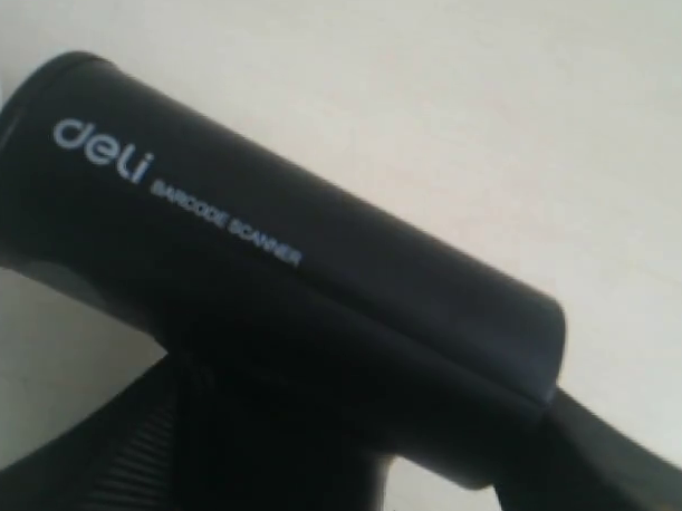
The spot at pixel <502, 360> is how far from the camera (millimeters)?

91 mm

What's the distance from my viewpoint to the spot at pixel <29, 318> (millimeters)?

162 mm

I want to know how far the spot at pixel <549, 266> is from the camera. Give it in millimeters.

178 mm

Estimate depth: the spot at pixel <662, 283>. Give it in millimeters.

180 mm

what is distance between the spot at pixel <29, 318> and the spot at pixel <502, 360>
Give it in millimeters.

136 mm

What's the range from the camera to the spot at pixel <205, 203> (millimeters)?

88 mm

